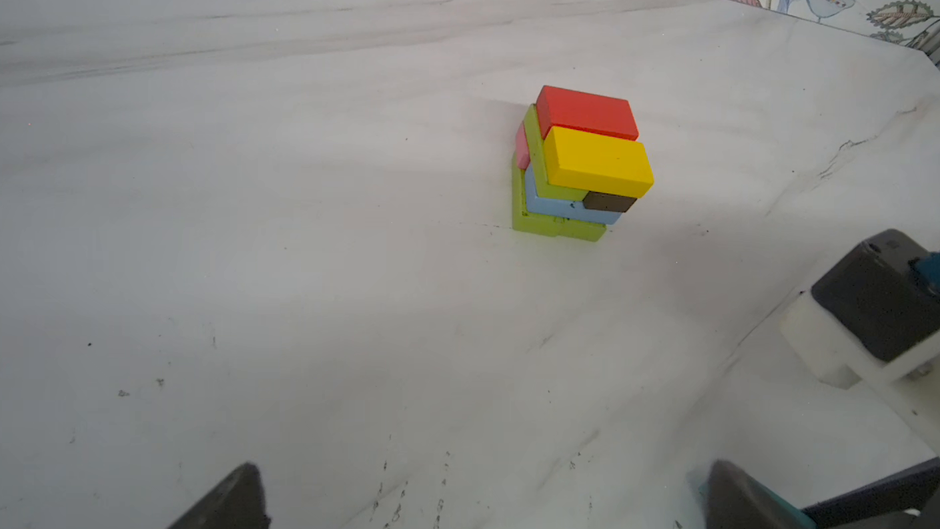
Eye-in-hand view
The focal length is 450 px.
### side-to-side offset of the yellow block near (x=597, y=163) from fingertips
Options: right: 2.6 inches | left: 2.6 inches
right: 2.6 inches

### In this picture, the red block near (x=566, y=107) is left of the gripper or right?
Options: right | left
right

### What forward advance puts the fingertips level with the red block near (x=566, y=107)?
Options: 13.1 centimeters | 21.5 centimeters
21.5 centimeters

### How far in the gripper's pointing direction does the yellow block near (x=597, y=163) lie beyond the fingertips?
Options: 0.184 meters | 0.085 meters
0.184 meters

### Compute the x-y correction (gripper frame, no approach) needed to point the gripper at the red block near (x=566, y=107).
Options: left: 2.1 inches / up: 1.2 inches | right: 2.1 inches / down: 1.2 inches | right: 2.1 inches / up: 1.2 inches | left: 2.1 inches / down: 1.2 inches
right: 2.1 inches / up: 1.2 inches

